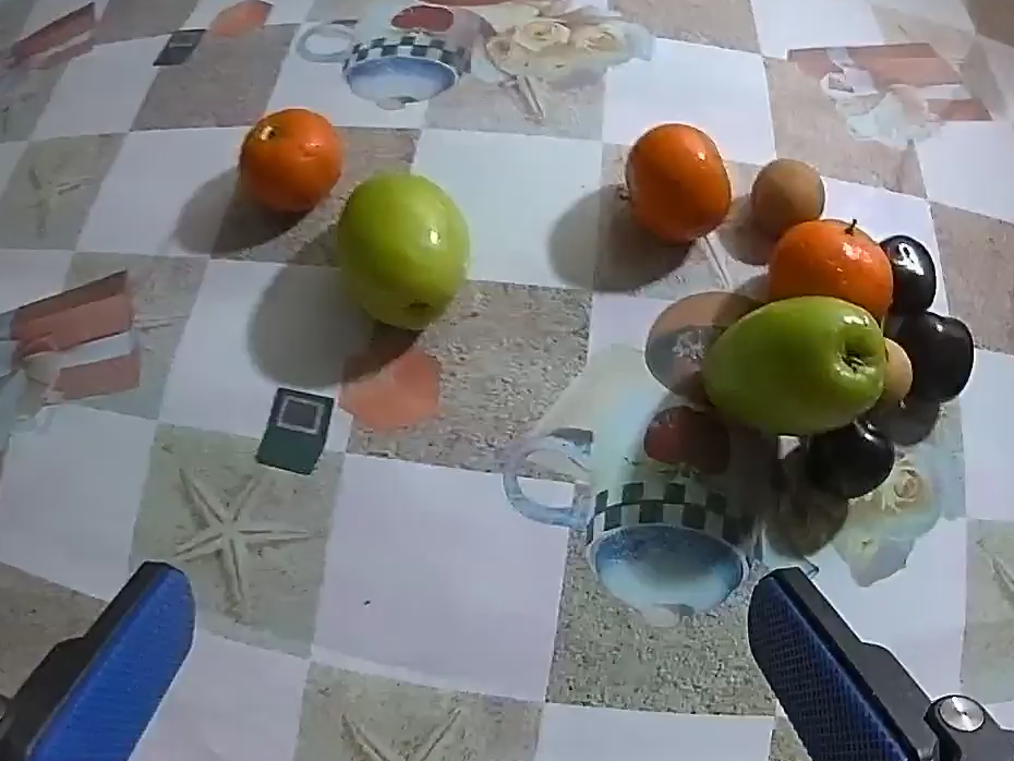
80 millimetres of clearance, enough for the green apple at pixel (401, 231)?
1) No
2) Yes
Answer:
2
